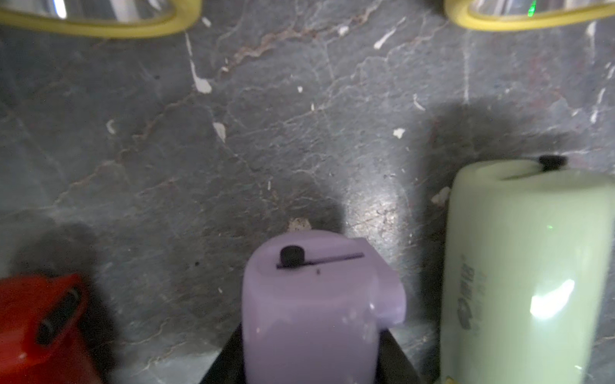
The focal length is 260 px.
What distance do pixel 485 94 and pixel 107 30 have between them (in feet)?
0.359

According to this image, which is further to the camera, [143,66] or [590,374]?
[590,374]

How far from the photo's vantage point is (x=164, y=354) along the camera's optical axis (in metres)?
0.101

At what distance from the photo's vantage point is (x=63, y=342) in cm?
7.7

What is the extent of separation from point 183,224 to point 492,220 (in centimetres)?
9.1

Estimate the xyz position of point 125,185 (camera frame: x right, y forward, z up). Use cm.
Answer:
(-5.6, 8.0, 0.2)

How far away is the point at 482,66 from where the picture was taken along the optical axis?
7.8cm

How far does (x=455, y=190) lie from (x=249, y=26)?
0.074 m

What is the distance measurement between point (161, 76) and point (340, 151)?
56mm

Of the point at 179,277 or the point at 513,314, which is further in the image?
the point at 179,277

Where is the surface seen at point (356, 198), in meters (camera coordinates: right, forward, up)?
(0.017, 0.088, -0.002)

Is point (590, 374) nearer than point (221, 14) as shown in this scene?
No

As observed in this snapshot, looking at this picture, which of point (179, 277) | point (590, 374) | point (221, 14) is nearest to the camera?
point (221, 14)

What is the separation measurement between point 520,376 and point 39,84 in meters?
0.152

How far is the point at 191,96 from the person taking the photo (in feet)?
0.242

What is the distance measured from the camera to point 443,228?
94 mm

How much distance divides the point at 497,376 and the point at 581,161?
0.251ft

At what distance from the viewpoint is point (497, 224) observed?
0.214ft

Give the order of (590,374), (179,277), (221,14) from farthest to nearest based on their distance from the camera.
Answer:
(590,374)
(179,277)
(221,14)

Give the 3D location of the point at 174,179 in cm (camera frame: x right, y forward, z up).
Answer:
(-4.1, 8.1, 0.4)

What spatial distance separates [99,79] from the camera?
70 millimetres

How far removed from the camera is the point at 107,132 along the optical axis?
7.5 cm

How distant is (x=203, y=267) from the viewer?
0.298 feet
